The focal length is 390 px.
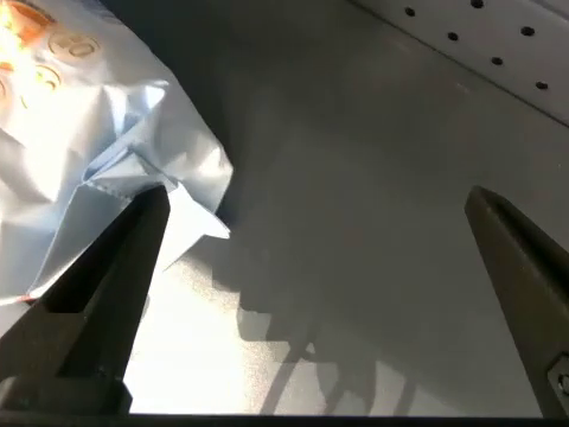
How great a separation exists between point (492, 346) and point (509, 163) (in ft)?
0.278

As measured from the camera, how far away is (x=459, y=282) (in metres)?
0.175

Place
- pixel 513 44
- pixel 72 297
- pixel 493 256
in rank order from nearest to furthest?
1. pixel 72 297
2. pixel 493 256
3. pixel 513 44

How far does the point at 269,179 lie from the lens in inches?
7.28

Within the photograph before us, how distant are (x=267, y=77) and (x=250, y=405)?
154 millimetres

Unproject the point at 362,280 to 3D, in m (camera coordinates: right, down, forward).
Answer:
(0.035, 0.031, 0.177)

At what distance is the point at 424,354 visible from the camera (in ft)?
0.565

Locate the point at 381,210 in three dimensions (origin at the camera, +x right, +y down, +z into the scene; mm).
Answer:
(45, -1, 181)

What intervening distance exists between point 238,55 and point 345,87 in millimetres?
55

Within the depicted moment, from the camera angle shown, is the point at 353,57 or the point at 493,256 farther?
the point at 353,57

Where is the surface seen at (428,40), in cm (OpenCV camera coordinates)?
(7.1, -8.5, 19.0)

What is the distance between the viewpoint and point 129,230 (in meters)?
0.096

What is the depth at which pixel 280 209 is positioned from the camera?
0.183 m

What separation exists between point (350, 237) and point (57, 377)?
0.446ft

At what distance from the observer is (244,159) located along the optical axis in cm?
18.7

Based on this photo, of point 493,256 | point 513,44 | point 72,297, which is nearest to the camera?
point 72,297

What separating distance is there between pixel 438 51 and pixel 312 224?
0.354 ft

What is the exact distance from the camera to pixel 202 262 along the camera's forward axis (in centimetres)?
18.2

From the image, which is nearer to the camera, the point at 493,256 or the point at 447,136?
the point at 493,256

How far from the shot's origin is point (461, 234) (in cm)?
17.8

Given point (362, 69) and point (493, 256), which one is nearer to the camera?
point (493, 256)

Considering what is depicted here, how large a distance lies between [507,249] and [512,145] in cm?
10.7

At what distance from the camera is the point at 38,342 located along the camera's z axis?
0.227ft
